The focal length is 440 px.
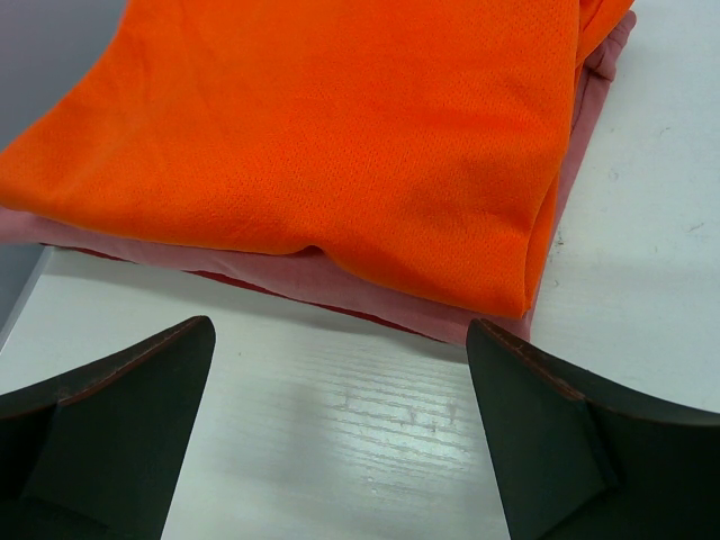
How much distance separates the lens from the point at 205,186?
0.157 m

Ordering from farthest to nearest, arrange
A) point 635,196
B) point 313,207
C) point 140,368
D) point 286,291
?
point 635,196 → point 286,291 → point 313,207 → point 140,368

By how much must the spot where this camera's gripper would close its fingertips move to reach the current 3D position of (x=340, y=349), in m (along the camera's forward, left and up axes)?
(0.059, 0.001, -0.017)

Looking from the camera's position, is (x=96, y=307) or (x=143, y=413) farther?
(x=96, y=307)

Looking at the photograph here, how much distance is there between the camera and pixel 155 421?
108mm

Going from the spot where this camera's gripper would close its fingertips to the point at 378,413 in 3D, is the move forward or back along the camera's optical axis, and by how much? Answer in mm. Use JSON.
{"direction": "forward", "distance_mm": 43}

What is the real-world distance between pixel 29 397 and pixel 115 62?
0.199 metres

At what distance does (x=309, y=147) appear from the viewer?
5.93 inches

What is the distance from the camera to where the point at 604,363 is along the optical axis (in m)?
0.183

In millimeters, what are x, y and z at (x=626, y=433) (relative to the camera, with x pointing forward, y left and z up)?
(62, -39, -22)

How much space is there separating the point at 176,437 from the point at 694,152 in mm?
258

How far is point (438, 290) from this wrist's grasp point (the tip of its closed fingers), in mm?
36

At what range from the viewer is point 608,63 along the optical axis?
0.705 feet

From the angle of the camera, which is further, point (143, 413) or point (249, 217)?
point (249, 217)

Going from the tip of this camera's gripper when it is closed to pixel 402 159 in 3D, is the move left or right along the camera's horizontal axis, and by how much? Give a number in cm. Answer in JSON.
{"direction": "right", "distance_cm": 2.1}

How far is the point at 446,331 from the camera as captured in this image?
0.564ft

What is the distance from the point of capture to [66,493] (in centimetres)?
7.6

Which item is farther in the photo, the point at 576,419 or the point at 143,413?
the point at 143,413

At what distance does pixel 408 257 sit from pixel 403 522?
107 mm

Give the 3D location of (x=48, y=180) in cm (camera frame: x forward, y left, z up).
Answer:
(18.6, 13.1, 4.1)

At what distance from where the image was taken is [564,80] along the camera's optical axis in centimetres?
14.3

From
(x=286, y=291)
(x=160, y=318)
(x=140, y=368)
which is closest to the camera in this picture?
(x=140, y=368)

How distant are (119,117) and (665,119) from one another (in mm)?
268

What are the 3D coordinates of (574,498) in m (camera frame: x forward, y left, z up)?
(0.077, -0.039, -0.039)

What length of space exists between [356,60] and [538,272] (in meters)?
0.104

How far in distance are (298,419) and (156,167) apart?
122mm

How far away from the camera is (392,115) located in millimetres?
149
